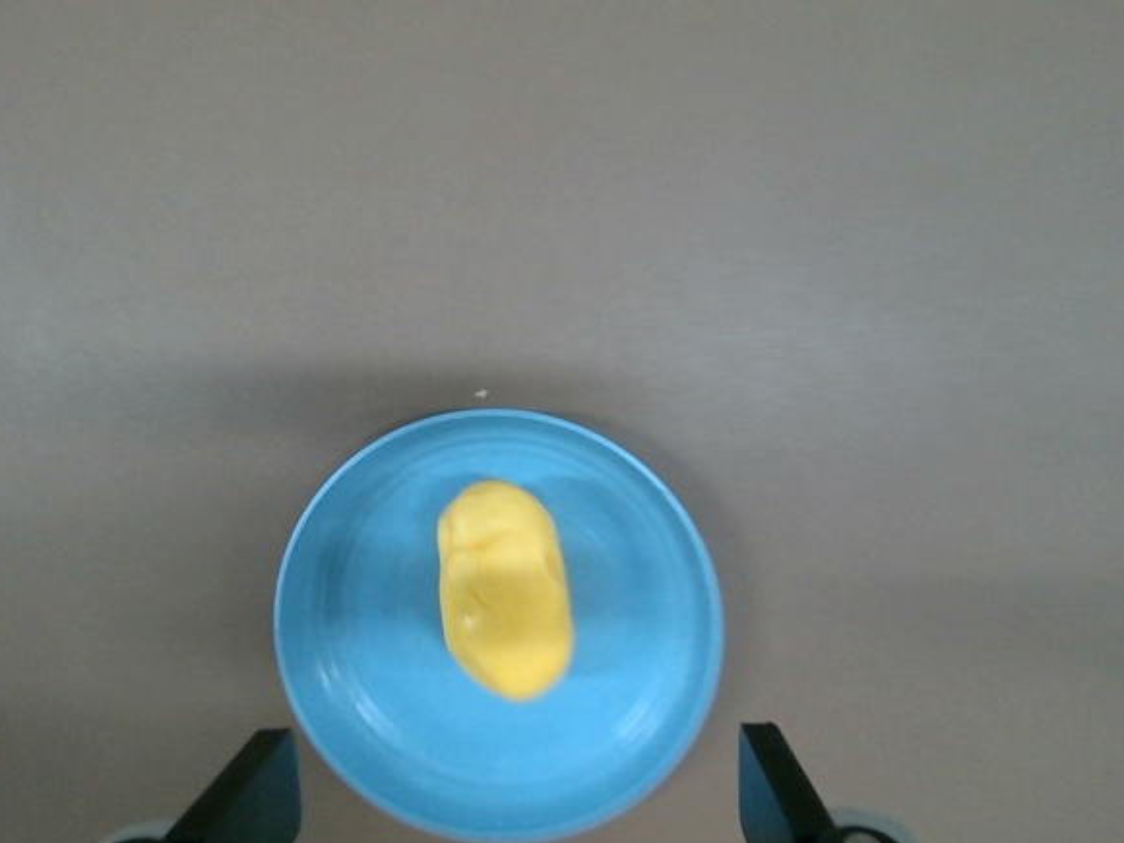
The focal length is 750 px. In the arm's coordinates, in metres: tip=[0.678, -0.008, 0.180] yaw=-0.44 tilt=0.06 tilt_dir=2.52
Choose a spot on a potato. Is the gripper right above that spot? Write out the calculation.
Potato: pixel (504, 590)
Spot straight below the gripper: (559, 570)
Offset right in the image ≈ -0.022 m
Offset up in the image ≈ -0.005 m
Image right, in the arm's axes = (cos(yaw), sin(yaw)) = (cos(-0.44), sin(-0.44)) = (0.905, -0.426)
Image up, in the arm's axes = (-sin(yaw), cos(yaw)) = (0.426, 0.905)
Move = offset right × image right + offset up × image up = -0.022 × (0.905, -0.426) + (-0.005) × (0.426, 0.905) = (-0.022, 0.005) m
Target = tip + move = (0.678, -0.008) + (-0.022, 0.005) = (0.656, -0.003) m
Length of the move = √((-0.022)² + 0.005²) = 0.023 m
Lined up (within 0.02 m)? 0.023 ≥ 0.02, so no
